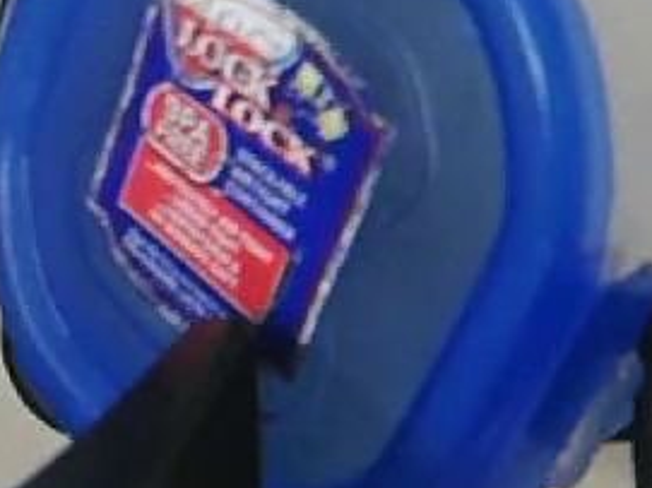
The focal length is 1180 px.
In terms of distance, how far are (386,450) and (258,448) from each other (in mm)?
12

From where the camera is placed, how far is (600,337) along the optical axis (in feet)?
0.352

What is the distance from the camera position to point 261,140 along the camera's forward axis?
113 millimetres

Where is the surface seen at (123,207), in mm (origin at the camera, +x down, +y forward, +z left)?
(-4, 125, 21)

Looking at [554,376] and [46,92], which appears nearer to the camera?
[554,376]

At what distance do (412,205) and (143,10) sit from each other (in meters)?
0.037

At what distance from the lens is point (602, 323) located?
0.106 m

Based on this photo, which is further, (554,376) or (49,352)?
(49,352)

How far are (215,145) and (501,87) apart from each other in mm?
30

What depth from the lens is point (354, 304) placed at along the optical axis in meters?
0.112

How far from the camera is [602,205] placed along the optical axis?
101 mm

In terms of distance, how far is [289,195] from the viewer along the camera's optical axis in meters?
0.113

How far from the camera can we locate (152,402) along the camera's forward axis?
98 mm

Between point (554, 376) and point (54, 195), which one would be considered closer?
point (554, 376)

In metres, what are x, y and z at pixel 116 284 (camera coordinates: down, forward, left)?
(0.004, 0.129, 0.022)

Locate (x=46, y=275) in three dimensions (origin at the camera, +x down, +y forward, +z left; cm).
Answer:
(0.3, 13.1, 3.0)

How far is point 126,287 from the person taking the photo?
128 millimetres

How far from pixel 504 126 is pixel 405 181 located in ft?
0.038

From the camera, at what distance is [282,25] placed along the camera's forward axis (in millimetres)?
110
